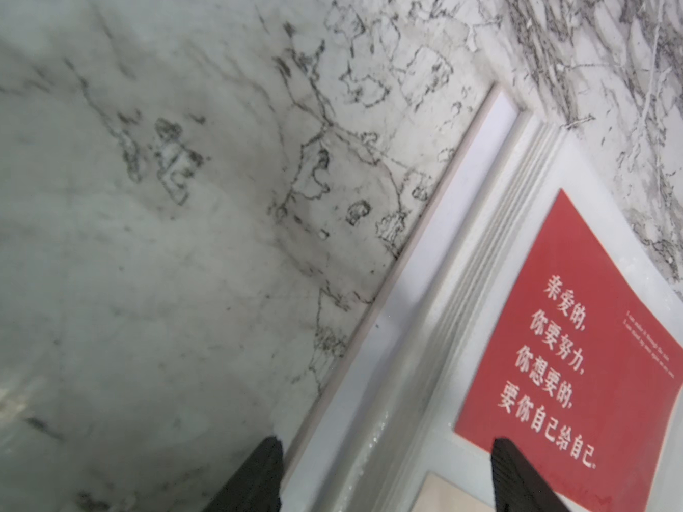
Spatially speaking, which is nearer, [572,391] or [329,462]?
[329,462]

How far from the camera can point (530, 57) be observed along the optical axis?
0.129 meters

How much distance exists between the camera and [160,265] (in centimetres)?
8.5

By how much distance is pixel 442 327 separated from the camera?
0.113m

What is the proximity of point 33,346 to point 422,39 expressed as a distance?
0.412 feet

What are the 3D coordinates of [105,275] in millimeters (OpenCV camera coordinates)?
(-51, 4, 81)

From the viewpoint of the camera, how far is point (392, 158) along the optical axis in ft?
0.350

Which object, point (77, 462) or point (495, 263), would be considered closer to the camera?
point (77, 462)

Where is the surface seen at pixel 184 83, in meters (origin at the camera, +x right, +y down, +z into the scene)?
(-0.036, -0.038, 0.085)

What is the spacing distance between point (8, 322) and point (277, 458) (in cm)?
6.3

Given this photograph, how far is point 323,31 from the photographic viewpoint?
0.319 feet

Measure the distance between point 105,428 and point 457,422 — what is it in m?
0.098

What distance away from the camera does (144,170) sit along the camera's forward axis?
0.272 feet

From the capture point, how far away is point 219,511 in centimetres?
7.0

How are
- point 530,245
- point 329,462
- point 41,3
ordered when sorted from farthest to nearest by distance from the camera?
point 530,245 → point 329,462 → point 41,3

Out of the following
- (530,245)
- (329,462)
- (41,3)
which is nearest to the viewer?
(41,3)

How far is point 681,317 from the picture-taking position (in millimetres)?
176

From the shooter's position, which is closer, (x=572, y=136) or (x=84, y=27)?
(x=84, y=27)

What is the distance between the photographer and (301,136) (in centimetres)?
9.6

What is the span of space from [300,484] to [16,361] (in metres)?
0.071

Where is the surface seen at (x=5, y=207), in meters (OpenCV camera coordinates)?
(-0.065, -0.009, 0.075)

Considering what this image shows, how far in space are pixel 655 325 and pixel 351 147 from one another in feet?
0.611
